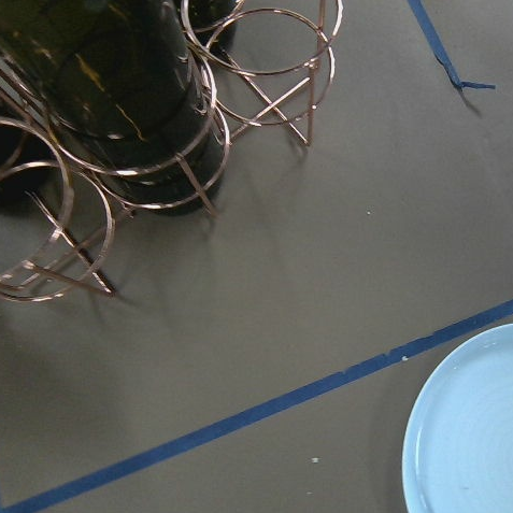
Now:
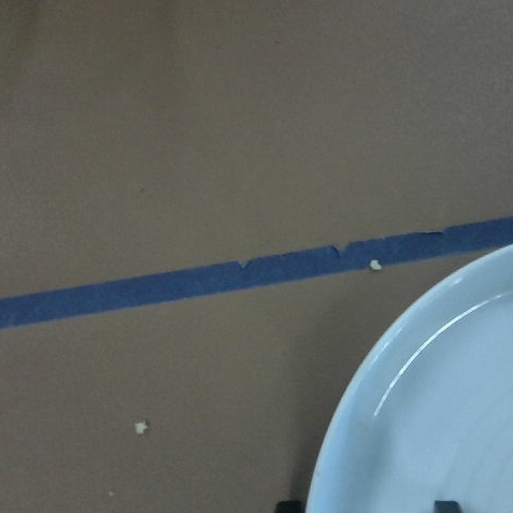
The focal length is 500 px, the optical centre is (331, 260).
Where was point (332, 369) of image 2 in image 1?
[397, 411]
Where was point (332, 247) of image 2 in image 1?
[384, 353]
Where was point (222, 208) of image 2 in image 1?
[328, 346]
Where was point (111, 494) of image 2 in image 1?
[312, 492]
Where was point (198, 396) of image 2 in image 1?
[340, 438]
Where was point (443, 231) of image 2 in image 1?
[433, 333]
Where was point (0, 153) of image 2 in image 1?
[215, 342]
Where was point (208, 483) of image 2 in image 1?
[354, 476]
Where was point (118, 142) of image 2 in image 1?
[270, 324]
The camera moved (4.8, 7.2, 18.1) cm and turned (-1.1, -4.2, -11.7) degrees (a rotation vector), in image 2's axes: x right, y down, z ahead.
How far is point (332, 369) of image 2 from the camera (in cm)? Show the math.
In image 1: (397, 411)
Lens distortion: small
Without the rotation = (397, 411) rotated by (1.1, 4.2, 11.7) degrees = (403, 416)
Shift in x = 403 - 332 = 71 px
Pixels from centre = 403 - 331 = 72 px
Depth = (focal length * move right - pixels from centre * move ahead) / shift = (500 * 4.8 - 72 * 18.1) / 71 = (2400 - 1303.2) / 71 = 1096.8 / 71 = 15.4 cm
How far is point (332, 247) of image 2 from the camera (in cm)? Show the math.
In image 1: (384, 353)
Lens distortion: small
Without the rotation = (384, 353) rotated by (1.1, 4.2, 11.7) degrees = (402, 357)
Shift in y = 357 - 247 = 110 px
Pixels from centre = 357 - 260 = 97 px
Depth = (focal length * move down - pixels from centre * move ahead) / shift = (500 * 7.2 - 97 * 18.1) / 110 = (3600 - 1755.7) / 110 = 1844.3 / 110 = 16.8 cm
